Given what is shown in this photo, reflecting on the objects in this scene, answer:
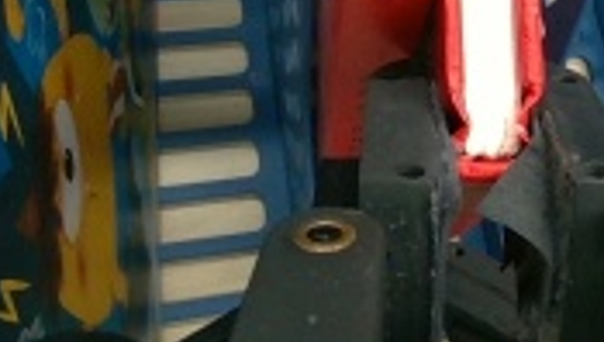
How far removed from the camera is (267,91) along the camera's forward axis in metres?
0.340

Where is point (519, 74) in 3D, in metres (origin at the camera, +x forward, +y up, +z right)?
(0.089, 0.012, 0.027)

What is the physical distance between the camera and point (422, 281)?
78mm

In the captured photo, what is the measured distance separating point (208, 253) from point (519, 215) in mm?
244

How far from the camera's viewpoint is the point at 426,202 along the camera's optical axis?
0.076 metres

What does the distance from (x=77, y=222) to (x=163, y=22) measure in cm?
16.4

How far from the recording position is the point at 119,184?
0.253m

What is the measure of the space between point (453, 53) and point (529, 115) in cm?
1.2

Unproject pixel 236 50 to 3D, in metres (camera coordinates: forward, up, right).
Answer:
(0.346, 0.055, -0.029)

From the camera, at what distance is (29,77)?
17.4 cm

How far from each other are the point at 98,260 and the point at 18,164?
6.4cm

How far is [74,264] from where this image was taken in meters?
0.201

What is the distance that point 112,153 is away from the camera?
24.4 centimetres

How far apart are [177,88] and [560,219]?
0.276 m

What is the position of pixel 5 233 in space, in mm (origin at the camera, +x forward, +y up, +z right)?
(156, -11, -56)

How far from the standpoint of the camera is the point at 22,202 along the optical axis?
167mm

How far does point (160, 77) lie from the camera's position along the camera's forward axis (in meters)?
0.341
